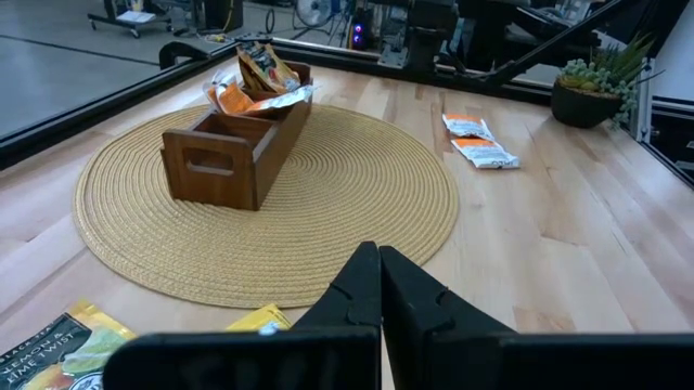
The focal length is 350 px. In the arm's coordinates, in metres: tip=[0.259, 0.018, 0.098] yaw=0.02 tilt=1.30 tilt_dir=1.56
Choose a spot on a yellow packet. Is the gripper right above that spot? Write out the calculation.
Yellow packet: pixel (56, 362)
Going straight down, the gripper lands: below the image
Offset right in the image ≈ -0.155 m
Offset up in the image ≈ 0.020 m
Image right, in the arm's axes = (cos(yaw), sin(yaw)) = (cos(0.02), sin(0.02)) = (1.000, 0.020)
Image up, in the arm's axes = (-sin(yaw), cos(yaw)) = (-0.020, 1.000)
Move = offset right × image right + offset up × image up = -0.155 × (1.000, 0.020) + 0.020 × (-0.020, 1.000) = (-0.155, 0.017) m
New position = tip + move = (0.259, 0.018) + (-0.155, 0.017) = (0.104, 0.035) m
Length of the move = √((-0.155)² + 0.017²) = 0.156 m
Lined up (within 0.02 m)? 0.156 ≥ 0.02, so no
